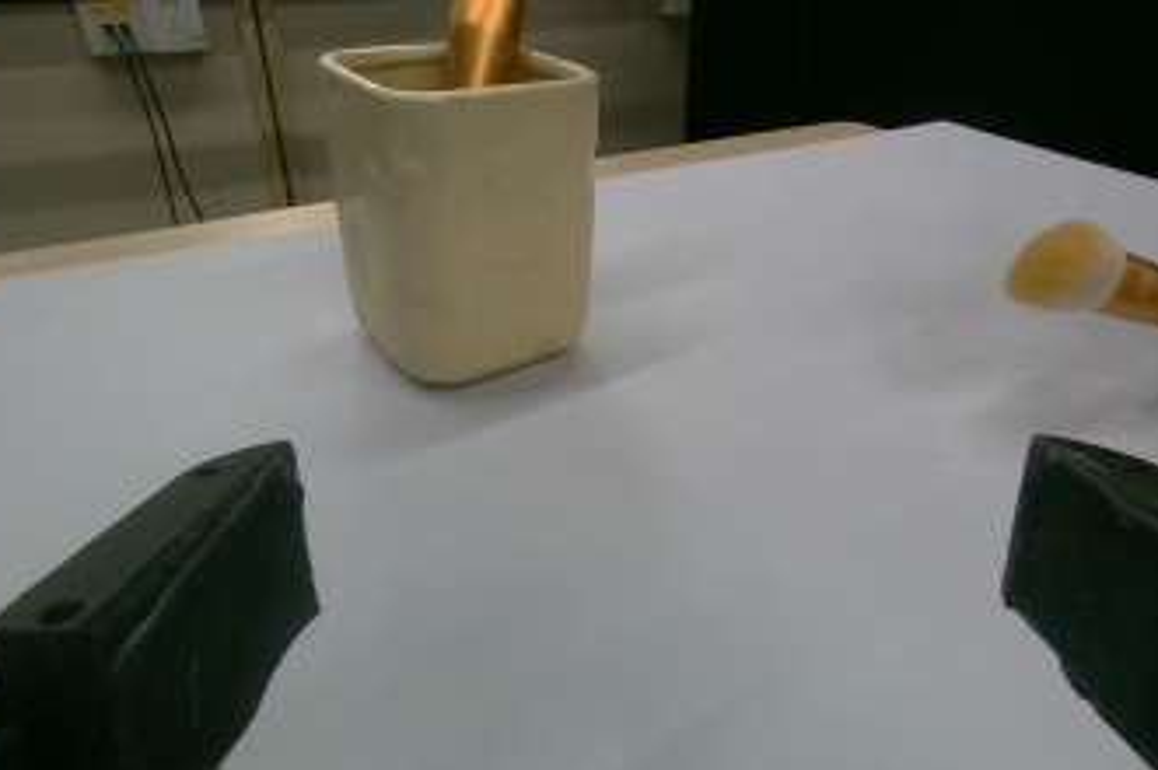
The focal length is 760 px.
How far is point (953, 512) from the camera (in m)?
0.247
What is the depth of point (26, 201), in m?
1.214
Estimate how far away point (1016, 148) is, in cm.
61.0
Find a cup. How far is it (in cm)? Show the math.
Location: (463, 201)
Edges: (458, 92), (458, 379)
Apparent size = 379 - 92 = 287 px
Real size: about 10.2 cm
Depth = focal length * real size / apparent size = 760 * 10.2 / 287 = 27.0 cm
